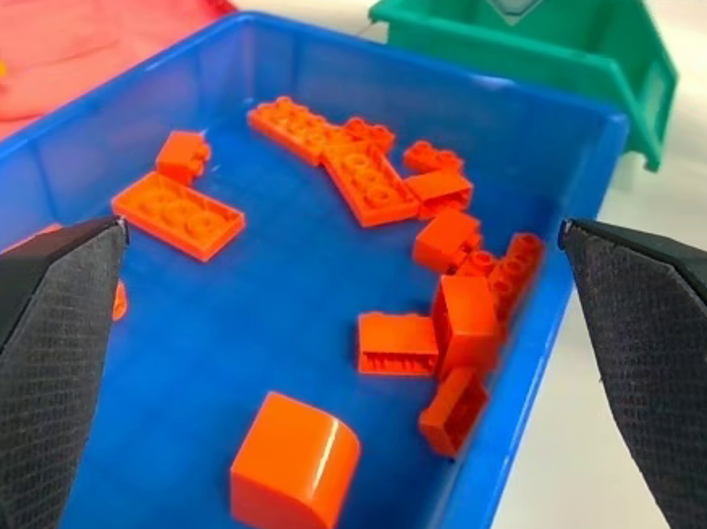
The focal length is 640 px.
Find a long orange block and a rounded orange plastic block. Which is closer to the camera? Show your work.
Long orange block: at (169, 211), depth: about 31.2 cm
Rounded orange plastic block: at (295, 463), depth: about 19.0 cm
Compare the depths: 19.0 < 31.2
Closer to the camera: rounded orange plastic block
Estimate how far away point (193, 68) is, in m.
0.366
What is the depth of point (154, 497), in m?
0.213
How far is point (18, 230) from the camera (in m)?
0.289
